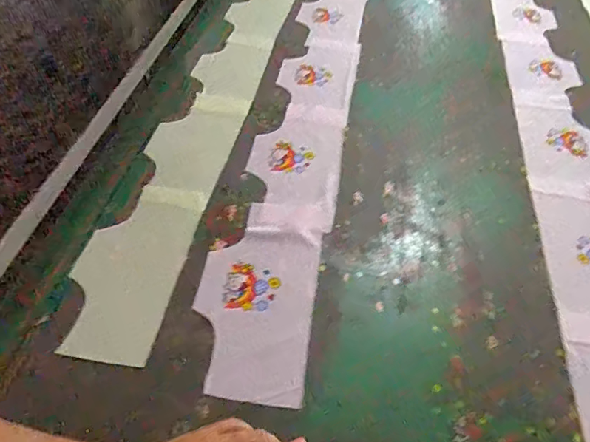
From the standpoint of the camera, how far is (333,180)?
81.5cm

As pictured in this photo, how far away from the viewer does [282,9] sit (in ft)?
4.121

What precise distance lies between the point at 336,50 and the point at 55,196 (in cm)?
70.9

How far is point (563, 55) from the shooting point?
1.103 m

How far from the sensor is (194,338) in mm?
614

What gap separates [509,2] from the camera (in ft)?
4.219

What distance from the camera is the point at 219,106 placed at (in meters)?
0.944

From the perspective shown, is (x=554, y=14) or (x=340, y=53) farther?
(x=554, y=14)

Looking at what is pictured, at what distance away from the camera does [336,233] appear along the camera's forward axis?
74.1 centimetres

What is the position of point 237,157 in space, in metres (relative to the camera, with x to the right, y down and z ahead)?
(-0.107, -0.119, 0.852)

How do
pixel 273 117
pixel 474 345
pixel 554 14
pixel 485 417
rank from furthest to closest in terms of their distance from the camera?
pixel 554 14, pixel 273 117, pixel 474 345, pixel 485 417

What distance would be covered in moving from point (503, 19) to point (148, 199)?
1.067 meters

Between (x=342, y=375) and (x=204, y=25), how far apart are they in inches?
37.35

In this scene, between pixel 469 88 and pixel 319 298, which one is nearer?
pixel 319 298

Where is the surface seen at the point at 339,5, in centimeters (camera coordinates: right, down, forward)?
(12.2, -58.6, 124.1)

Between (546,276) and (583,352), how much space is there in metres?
0.122

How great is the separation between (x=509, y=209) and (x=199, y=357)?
56.8 centimetres

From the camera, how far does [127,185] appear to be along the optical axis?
0.801m

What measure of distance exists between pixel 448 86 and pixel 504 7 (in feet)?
1.519

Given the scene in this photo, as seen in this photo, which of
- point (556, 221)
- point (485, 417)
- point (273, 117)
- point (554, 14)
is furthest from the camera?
point (554, 14)

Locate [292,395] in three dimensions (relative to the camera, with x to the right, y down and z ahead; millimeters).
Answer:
(-3, 221, 581)

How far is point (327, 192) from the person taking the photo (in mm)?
793

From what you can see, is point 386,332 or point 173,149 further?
point 173,149
